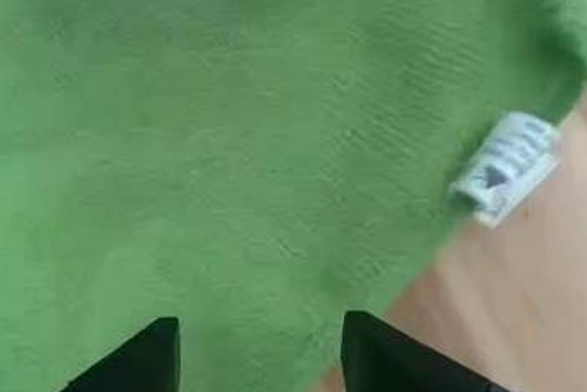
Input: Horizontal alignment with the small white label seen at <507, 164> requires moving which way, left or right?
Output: right
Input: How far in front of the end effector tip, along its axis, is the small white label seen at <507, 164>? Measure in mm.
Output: 27 mm
